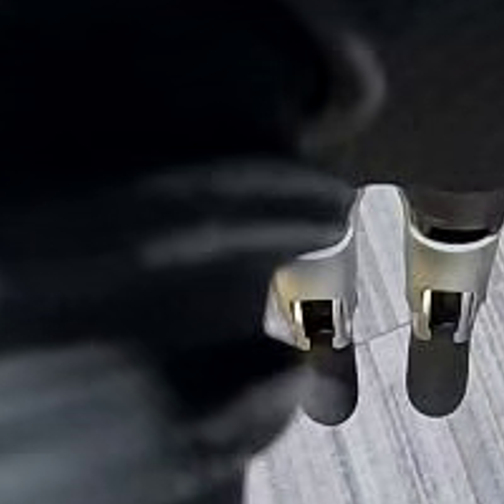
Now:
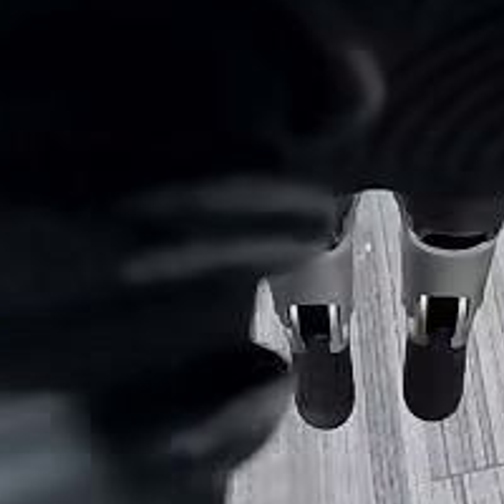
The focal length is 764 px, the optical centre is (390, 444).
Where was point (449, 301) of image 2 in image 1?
on the gripper
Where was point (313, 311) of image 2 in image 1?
on the gripper
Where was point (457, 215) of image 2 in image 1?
on the gripper
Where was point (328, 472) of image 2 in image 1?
hidden
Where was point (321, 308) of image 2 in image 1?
on the gripper
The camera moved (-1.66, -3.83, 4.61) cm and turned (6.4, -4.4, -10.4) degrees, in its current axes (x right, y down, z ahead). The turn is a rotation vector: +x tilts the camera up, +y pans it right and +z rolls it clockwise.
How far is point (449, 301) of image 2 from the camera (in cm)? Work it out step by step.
Same point in image 1: it moves with the camera, so can't triangulate
Estimated depth ≈ 15.2 cm
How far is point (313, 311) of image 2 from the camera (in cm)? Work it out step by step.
Same point in image 1: it moves with the camera, so can't triangulate
Estimated depth ≈ 15.5 cm
